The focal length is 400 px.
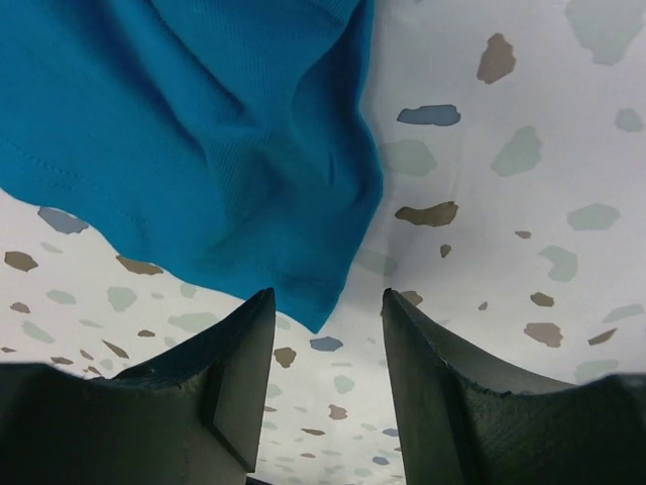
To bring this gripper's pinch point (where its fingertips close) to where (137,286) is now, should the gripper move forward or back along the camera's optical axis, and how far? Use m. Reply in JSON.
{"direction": "forward", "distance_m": 0.026}

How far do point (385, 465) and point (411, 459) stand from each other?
220mm

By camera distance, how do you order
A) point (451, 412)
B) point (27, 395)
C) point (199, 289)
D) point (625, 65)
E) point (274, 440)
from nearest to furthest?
1. point (27, 395)
2. point (451, 412)
3. point (625, 65)
4. point (199, 289)
5. point (274, 440)

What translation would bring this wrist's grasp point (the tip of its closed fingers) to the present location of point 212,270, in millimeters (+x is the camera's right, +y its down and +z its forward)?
(-44, -10, 1)

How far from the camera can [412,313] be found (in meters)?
0.113

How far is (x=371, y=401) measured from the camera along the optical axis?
0.222 metres

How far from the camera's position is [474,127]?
0.107m

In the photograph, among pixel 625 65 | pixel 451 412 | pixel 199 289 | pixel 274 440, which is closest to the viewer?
pixel 451 412

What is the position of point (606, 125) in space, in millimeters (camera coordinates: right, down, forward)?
(72, -32, 102)

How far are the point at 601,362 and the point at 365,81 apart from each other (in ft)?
0.523

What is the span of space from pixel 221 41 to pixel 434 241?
93 mm

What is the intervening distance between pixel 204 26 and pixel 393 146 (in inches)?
2.36

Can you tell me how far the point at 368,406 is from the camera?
228mm

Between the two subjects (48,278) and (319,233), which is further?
(48,278)

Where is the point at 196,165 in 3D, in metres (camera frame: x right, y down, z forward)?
(-0.040, -0.025, 0.118)

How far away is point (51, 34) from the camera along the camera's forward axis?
0.309ft

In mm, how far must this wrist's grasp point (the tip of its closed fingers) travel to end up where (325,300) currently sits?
9

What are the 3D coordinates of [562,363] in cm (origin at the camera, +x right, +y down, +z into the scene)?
(10.4, 5.1, 17.6)

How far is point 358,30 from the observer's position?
3.57 inches

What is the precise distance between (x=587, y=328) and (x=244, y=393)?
0.139 m

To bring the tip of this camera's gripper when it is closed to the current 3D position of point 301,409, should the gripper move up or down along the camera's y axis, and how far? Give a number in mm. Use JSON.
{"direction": "down", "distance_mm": 80}

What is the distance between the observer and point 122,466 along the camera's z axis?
4.8 cm

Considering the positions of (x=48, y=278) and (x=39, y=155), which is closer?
(x=39, y=155)

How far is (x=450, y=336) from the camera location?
0.315ft

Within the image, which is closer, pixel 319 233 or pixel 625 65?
pixel 625 65

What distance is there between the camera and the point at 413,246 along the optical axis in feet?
0.456
